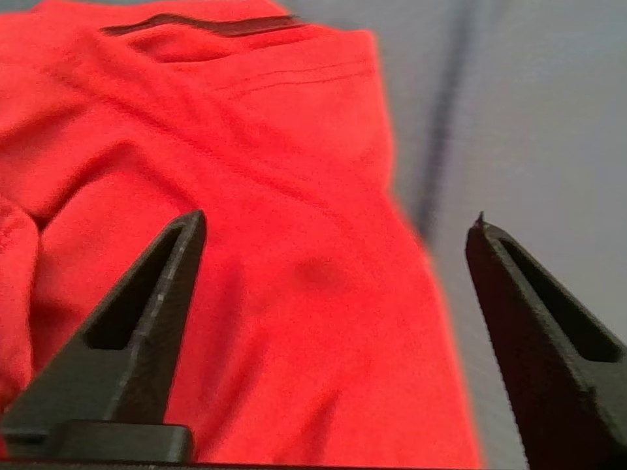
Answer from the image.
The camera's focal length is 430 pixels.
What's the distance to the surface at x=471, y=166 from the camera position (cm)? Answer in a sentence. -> Measured from the camera, the surface at x=471, y=166 is 22.3 centimeters away.
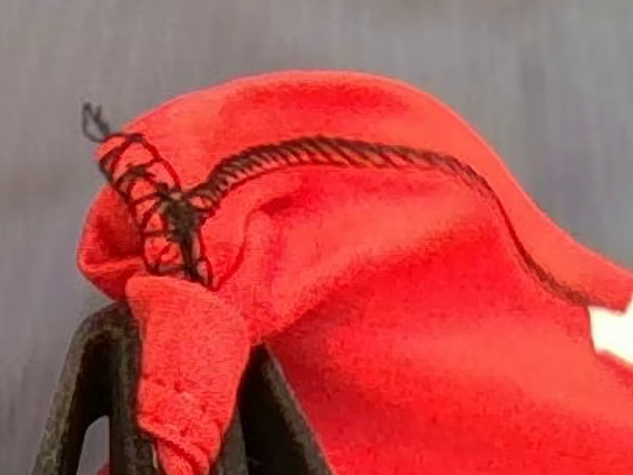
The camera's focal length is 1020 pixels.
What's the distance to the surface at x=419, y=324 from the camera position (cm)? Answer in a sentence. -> Measured from the camera, the surface at x=419, y=324 is 14.7 centimeters away.
